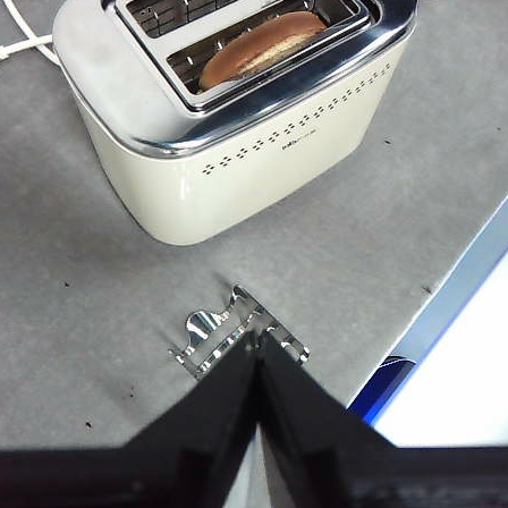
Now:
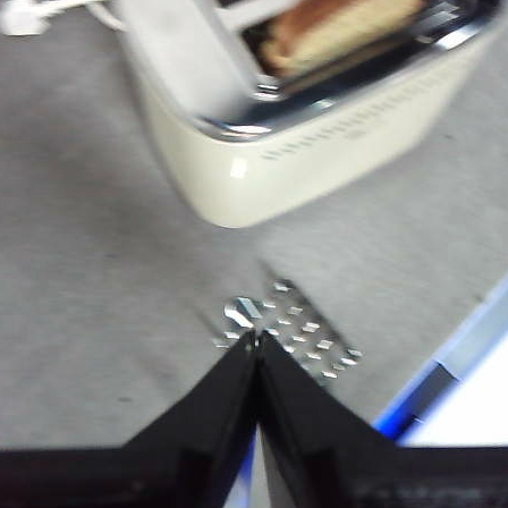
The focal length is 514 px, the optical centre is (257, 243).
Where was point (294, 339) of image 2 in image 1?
hidden
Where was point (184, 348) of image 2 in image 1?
[149, 367]
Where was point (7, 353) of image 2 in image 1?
out of view
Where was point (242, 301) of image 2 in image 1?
[200, 314]
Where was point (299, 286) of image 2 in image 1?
[255, 294]
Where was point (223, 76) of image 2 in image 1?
[157, 98]
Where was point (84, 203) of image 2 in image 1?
[39, 236]
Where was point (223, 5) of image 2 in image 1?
[153, 36]
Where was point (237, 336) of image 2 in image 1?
[201, 349]
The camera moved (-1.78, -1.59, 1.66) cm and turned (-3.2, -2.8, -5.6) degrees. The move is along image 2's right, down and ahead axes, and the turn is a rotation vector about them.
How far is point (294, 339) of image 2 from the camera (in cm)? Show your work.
Match in image 1: hidden, so can't triangulate
Depth: about 44.1 cm
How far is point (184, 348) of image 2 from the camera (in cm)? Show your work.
Match in image 1: (149, 367)
Lens distortion: small
With the camera's turn undone = (149, 367) rotated by (3.2, 2.8, 5.6) degrees = (166, 326)
Shift in y = 326 - 348 = -22 px
Pixels from centre = 326 - 243 = 83 px
Depth = (focal length * move down - pixels from centre * move ahead) / shift = (514 * (-1.59) - 83 * 1.66) / (-22) = (-817.26 - 137.78) / (-22) = -955.04 / (-22) = 43.4 cm
